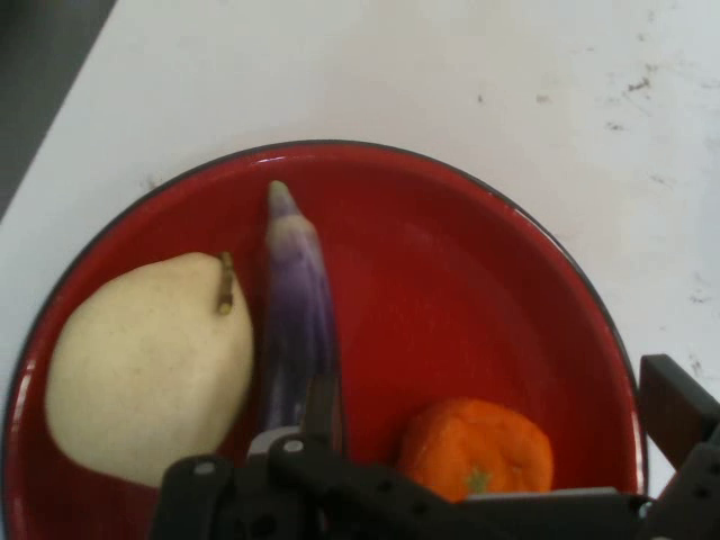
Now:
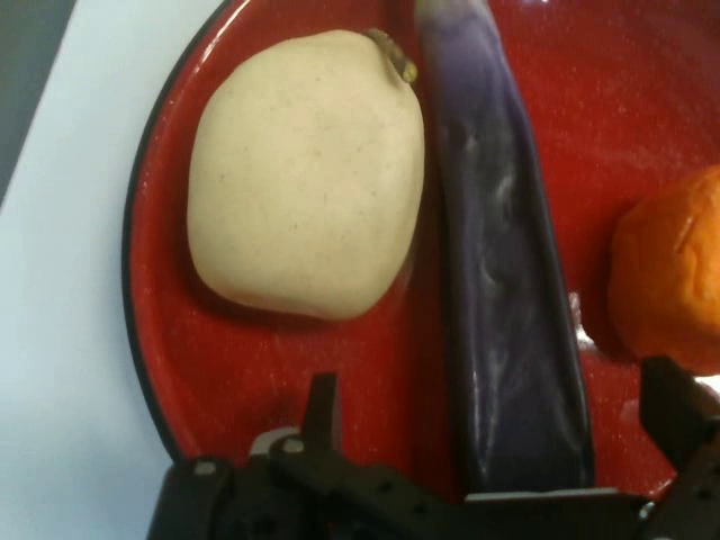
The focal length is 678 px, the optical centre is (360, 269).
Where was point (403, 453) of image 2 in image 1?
out of view
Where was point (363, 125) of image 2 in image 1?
[179, 351]
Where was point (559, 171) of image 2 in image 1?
[375, 370]
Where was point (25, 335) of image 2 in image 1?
out of view
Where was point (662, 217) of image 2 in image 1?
[417, 435]
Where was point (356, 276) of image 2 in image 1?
[158, 466]
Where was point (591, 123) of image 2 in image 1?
[406, 332]
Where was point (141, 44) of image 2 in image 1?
[62, 230]
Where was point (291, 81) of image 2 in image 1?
[130, 311]
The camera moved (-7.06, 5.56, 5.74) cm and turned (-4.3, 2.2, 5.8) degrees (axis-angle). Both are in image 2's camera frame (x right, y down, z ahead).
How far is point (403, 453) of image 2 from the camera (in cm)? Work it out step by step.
In image 1: out of view, so can't triangulate
Estimated depth ≈ 21.5 cm
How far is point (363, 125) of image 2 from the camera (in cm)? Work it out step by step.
In image 1: (179, 351)
Lens distortion: small
Corrected for the turn = (179, 351) rotated by (4.3, -2.2, -5.8) degrees = (159, 320)
Parallax in x = 159 − 363 = -204 px
Pixels from centre = 159 − 360 = -201 px
Depth = (focal length × move right − pixels from centre × move ahead) / parallax = (678 × (-7.06) − (-201) × 5.74) / (-204) = (-4786.68 − (-1153.74)) / (-204) = -3632.94 / (-204) = 17.8 cm
